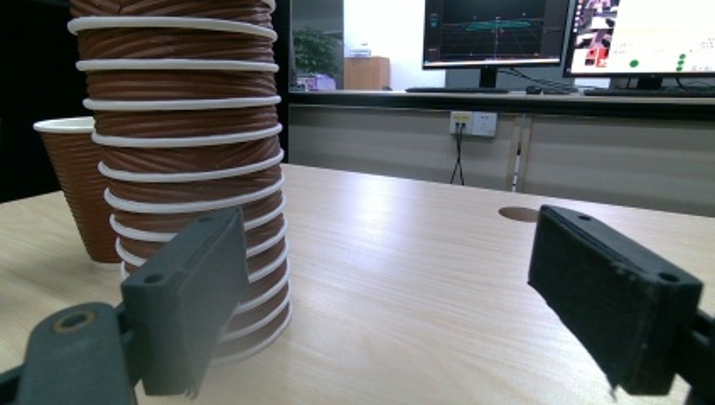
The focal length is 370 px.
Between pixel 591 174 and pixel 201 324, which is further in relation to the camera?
pixel 591 174

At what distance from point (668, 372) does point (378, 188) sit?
43.3 centimetres

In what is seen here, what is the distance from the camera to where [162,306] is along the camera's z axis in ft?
0.215

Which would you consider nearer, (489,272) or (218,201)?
(218,201)

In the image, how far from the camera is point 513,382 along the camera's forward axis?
0.174 metres

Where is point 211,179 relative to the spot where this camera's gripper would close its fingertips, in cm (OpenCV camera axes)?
(-7.2, -1.6, 4.6)

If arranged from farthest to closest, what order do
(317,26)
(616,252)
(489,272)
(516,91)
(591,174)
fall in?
(317,26) → (516,91) → (591,174) → (489,272) → (616,252)

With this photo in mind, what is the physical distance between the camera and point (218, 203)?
16.1 centimetres

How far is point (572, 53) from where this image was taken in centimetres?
147.4

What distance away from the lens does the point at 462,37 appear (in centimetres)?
168.3

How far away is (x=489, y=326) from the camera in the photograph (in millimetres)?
214

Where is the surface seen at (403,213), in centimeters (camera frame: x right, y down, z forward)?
(5.1, 1.3, 40.2)

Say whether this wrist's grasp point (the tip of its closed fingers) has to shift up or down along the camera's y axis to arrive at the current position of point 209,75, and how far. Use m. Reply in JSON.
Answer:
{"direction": "up", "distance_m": 0.058}

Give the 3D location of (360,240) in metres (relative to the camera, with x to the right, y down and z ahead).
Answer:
(0.003, 0.035, 0.334)

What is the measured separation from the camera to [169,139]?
0.149 m

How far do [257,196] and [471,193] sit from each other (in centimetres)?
35.8

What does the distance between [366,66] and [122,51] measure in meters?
4.715

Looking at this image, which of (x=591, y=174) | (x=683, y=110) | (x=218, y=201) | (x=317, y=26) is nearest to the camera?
(x=218, y=201)

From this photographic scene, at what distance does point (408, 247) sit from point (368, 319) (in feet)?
0.361

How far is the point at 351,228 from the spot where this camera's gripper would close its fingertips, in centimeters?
25.2

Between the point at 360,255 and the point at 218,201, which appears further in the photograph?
the point at 360,255

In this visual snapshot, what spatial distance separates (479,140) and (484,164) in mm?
94

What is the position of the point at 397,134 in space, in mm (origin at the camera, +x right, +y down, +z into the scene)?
(172, -289, 1567)

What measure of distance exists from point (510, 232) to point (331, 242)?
0.563ft

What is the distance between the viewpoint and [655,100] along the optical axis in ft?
3.382

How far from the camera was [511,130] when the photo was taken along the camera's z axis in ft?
4.405

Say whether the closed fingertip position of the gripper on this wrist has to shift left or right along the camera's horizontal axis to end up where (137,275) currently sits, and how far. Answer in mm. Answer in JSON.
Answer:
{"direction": "left", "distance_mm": 50}
